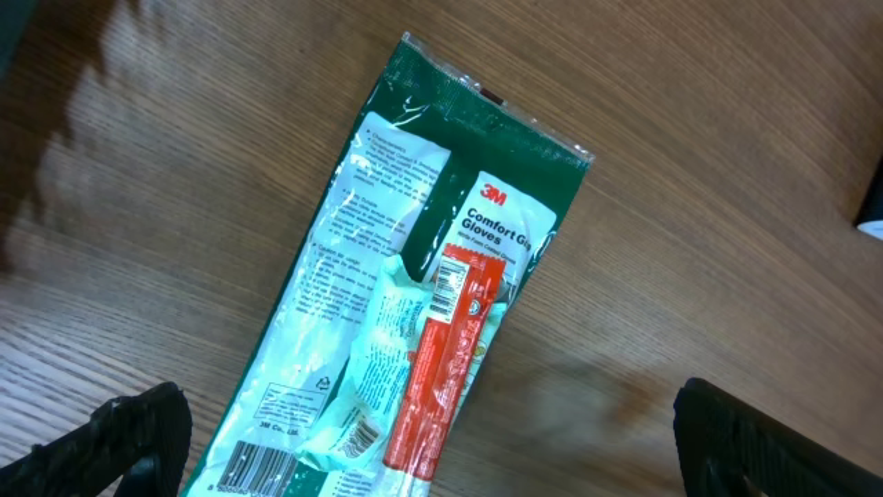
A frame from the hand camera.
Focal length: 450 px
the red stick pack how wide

1.1 inches

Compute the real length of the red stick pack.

4.7 inches

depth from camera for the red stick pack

9.0 inches

